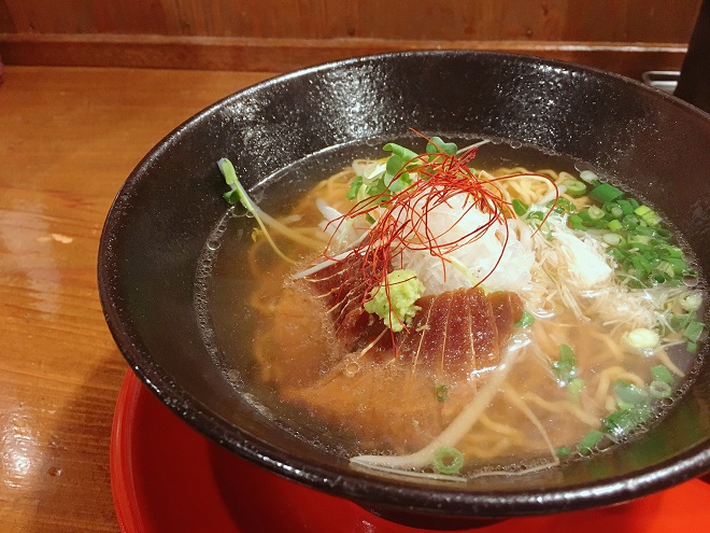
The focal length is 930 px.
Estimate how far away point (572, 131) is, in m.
0.38
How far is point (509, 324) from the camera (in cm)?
31.0
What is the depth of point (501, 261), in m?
0.32
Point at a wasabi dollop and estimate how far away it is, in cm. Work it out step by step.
Location: (396, 298)
Edges: (382, 320), (413, 270)
Apparent span = sqrt((413 - 382)^2 + (320 - 270)^2) = 59 px
Physical span: about 1.9 cm
Depth = focal length * physical span / apparent span = 930 * 1.9 / 59 = 29.9 cm
